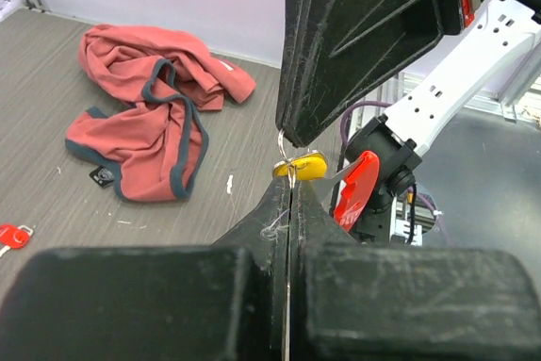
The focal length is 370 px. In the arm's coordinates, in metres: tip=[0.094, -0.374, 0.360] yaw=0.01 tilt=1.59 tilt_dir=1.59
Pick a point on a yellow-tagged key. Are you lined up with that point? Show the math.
Yellow-tagged key: pixel (311, 165)
Spot straight below the gripper: (261, 359)
Error right in the image ≈ 0.008 m
Error up in the image ≈ 0.008 m
Image right, in the arm's axes = (cos(yaw), sin(yaw)) = (cos(0.01), sin(0.01)) = (1.000, 0.010)
Image up, in the arm's axes = (-sin(yaw), cos(yaw)) = (-0.010, 1.000)
Move = error right × image right + error up × image up = 0.008 × (1.000, 0.010) + 0.008 × (-0.010, 1.000) = (0.008, 0.008) m
Target = tip + move = (0.094, -0.374) + (0.008, 0.008) = (0.102, -0.366) m
Length of the move = √(0.008² + 0.008²) = 0.011 m
Lined up (within 0.02 m)? 0.011 < 0.02, so yes
